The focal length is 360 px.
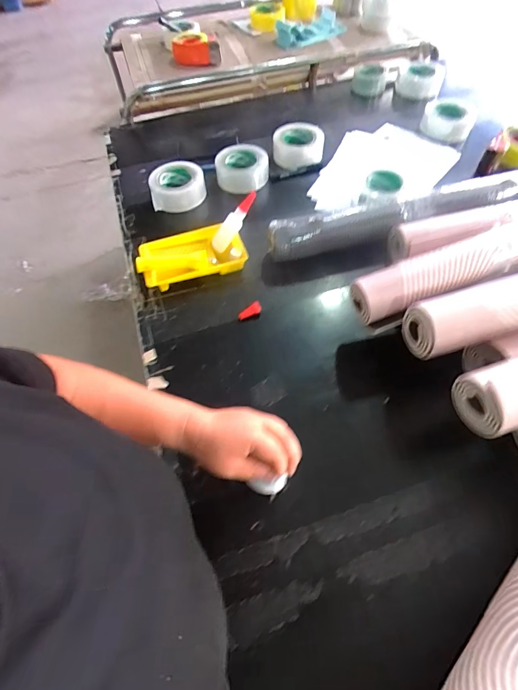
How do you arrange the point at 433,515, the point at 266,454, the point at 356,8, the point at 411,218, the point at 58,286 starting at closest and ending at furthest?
the point at 266,454
the point at 433,515
the point at 411,218
the point at 356,8
the point at 58,286

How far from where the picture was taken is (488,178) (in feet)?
2.485

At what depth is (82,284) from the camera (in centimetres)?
204.5

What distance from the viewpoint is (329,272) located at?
728 mm

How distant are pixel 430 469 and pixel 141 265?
1.965 ft

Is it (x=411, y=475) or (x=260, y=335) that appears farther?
(x=260, y=335)

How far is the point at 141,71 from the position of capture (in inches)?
56.93

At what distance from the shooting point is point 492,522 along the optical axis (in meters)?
0.486

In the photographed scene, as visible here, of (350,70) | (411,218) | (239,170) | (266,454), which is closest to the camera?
(266,454)

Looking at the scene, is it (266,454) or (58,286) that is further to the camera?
(58,286)

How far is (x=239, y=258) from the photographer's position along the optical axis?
715 millimetres

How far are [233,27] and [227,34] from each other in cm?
7.1

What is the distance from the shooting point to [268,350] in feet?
2.101

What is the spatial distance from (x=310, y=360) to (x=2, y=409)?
474mm

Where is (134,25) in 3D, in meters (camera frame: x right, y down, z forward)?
(-0.457, -1.173, 1.322)

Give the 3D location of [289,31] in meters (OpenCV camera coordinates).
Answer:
(0.110, -1.128, 1.298)

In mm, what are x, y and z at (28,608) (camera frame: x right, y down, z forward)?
(-110, 126, 173)

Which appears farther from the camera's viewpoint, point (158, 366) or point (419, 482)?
point (158, 366)

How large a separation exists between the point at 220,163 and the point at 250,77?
0.445 metres

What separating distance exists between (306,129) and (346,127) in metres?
0.137

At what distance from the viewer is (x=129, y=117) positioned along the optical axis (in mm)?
1061

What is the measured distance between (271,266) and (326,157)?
0.410 meters

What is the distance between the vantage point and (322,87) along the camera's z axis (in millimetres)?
1241
